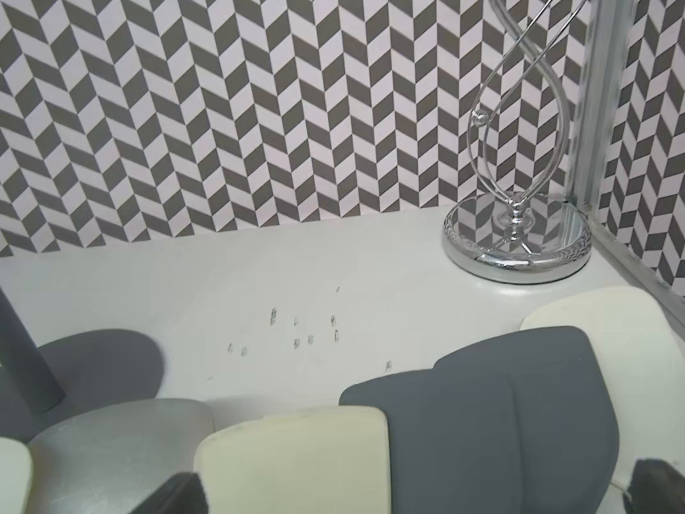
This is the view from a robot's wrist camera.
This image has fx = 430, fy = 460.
Seen from the gripper's frame, the fingertips reach the grey metal spatula at pixel (457,487) by moving 1.3 inches right, 3.8 inches down and 2.7 inches forward.
